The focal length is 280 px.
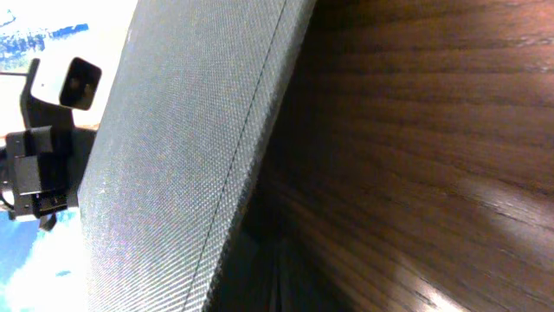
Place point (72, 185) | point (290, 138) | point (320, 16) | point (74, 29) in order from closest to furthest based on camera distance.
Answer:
point (320, 16), point (290, 138), point (72, 185), point (74, 29)

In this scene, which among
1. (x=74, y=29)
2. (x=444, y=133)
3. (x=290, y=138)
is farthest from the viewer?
(x=74, y=29)

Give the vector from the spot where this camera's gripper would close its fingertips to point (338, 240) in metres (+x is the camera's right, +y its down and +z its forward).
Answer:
(0.022, -0.005, 0.003)

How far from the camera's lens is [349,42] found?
77mm

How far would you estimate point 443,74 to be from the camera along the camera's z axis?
0.06m

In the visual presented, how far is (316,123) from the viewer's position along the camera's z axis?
9.5 cm

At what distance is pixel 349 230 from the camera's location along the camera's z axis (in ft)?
0.30

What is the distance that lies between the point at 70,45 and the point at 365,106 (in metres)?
1.06

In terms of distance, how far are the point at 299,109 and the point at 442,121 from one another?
48 millimetres

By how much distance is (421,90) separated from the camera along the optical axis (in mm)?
64

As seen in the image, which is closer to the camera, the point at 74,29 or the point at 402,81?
the point at 402,81

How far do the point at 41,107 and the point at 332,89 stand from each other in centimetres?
24.5

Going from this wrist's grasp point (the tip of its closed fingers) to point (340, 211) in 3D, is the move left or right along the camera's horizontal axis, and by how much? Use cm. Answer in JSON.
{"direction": "right", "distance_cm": 2.2}

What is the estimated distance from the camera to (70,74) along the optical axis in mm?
223

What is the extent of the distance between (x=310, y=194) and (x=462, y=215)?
0.170ft

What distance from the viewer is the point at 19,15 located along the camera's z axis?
0.78 meters

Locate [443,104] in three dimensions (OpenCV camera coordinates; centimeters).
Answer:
(3.7, -1.1, 6.1)

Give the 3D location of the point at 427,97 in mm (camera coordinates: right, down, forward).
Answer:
(35, -13, 63)

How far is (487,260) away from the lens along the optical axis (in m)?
0.06

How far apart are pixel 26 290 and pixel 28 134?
1102 millimetres

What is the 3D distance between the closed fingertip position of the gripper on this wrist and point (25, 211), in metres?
0.20

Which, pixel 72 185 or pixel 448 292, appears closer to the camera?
pixel 448 292

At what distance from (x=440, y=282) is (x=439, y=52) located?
56mm

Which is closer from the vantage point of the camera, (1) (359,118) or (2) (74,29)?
(1) (359,118)

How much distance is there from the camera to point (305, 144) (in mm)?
101

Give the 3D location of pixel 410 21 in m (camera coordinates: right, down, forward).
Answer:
(0.030, -0.030, 0.062)

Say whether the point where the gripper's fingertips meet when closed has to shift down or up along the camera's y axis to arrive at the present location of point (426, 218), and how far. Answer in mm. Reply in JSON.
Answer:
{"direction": "up", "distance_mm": 19}
